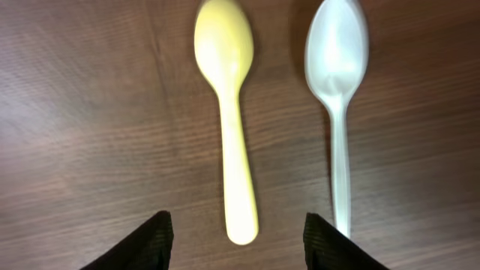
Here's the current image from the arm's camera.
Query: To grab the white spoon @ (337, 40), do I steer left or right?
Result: right
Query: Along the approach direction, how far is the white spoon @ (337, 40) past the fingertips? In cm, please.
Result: 7.7
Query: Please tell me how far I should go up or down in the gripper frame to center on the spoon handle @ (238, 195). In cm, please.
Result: down 3.2
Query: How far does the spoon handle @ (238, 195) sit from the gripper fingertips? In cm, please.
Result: 6.5
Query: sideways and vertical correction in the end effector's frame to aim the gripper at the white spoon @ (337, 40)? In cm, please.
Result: right 5.7, up 6.3
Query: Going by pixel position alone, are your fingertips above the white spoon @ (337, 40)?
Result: no
